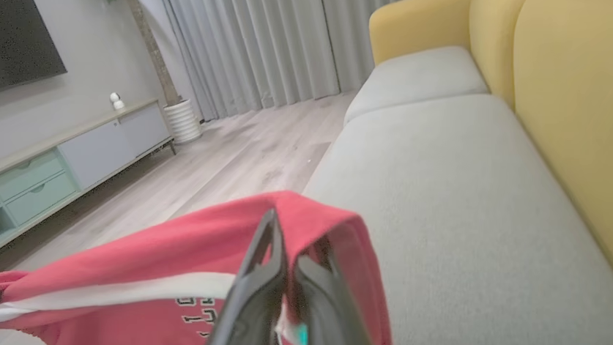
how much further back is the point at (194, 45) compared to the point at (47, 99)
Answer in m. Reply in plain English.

My estimate is 1.42 m.

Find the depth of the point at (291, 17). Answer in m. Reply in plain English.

Close to 3.52 m.

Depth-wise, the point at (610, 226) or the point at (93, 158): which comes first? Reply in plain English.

Pretty sure it's the point at (610, 226).

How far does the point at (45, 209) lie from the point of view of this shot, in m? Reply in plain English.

Estimated at 2.02 m.

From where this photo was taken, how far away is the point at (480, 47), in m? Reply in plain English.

Roughly 1.76 m from the viewpoint.

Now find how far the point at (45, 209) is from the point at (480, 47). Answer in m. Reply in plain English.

Close to 2.51 m.

